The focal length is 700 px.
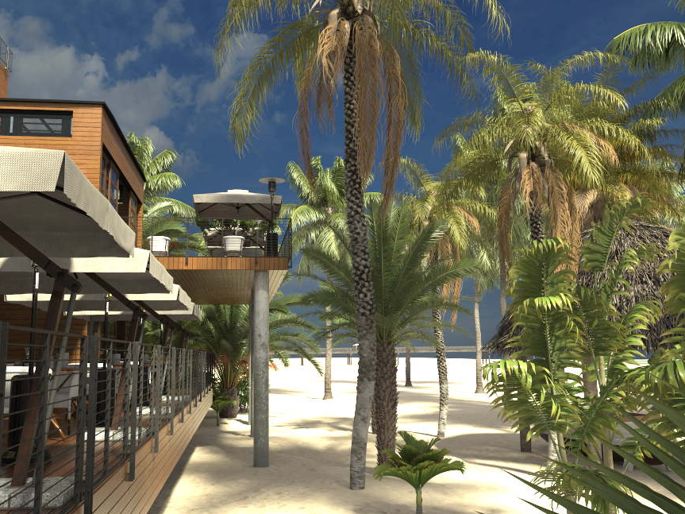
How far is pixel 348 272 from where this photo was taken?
16699 millimetres

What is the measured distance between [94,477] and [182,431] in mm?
7027

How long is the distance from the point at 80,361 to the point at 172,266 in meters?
13.2

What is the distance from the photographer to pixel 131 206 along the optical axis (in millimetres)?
22791

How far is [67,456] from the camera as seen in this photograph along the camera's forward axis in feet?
20.5

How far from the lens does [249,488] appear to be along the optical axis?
47.8 feet

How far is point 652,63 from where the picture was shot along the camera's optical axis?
25434 mm

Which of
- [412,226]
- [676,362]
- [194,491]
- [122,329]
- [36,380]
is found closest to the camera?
[36,380]

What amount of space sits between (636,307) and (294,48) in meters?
10.4

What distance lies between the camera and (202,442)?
21532mm

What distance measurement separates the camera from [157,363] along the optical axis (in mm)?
7731

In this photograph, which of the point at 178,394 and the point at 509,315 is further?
the point at 509,315

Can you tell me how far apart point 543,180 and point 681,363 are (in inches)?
451

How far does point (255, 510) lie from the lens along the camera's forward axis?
12176mm

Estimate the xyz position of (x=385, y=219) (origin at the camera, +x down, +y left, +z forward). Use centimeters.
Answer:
(-83, -95, 1560)

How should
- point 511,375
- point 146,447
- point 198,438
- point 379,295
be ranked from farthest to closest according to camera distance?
point 198,438 > point 379,295 > point 511,375 > point 146,447

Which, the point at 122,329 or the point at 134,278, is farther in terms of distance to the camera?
the point at 122,329

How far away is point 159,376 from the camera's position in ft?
25.3

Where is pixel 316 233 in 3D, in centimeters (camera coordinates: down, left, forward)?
(-151, 172, 4610)

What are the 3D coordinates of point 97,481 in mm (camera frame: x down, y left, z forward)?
(1528, 1676, 4821)

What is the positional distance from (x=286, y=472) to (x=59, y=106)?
34.2ft

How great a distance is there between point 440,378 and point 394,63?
1290 centimetres

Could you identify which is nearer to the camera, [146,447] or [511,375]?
[146,447]
